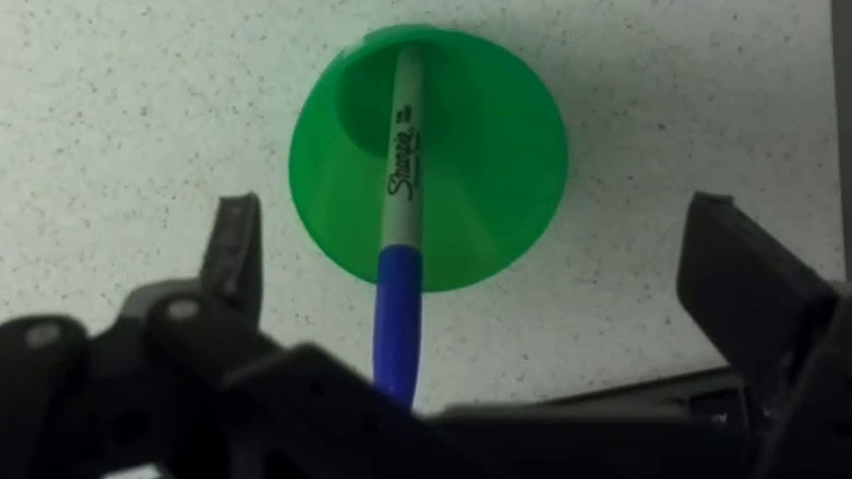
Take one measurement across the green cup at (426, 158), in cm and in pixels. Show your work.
Real size ≈ 7.7 cm
Opposite edges: (293, 138), (564, 179)
Apparent size = √((564 − 293)² + (179 − 138)²) = 274 px
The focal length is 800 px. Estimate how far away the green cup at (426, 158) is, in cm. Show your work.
Depth = focal length × real size ÷ apparent size = 800 × 7.7 ÷ 274 = 22.5 cm
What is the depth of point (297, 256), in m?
0.317
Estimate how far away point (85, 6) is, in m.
0.289
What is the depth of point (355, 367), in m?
0.332
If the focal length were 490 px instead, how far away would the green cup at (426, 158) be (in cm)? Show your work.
Depth = focal length × real size ÷ apparent size = 490 × 7.7 ÷ 274 = 13.8 cm
